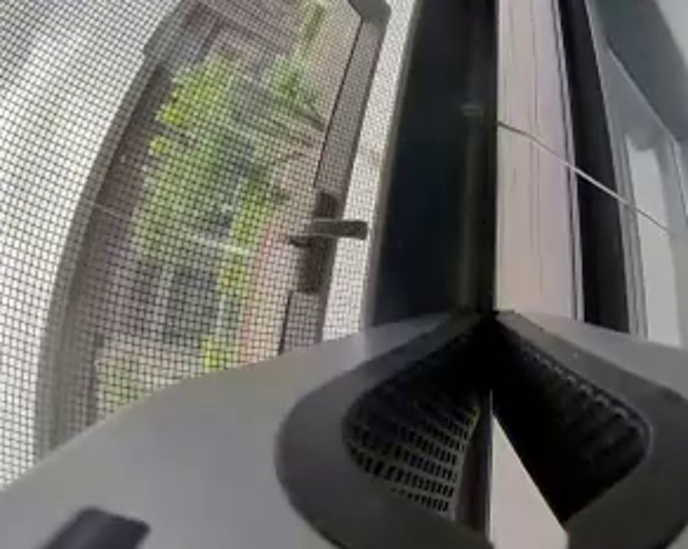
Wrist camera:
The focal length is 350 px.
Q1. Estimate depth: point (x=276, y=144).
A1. 418mm

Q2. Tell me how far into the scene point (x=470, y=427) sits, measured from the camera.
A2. 113mm

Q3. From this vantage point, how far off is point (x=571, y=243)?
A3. 206mm

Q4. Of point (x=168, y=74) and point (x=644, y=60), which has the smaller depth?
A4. point (x=168, y=74)

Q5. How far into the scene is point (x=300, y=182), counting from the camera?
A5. 439mm

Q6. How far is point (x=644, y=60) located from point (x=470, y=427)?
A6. 741mm

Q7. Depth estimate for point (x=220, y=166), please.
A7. 386mm

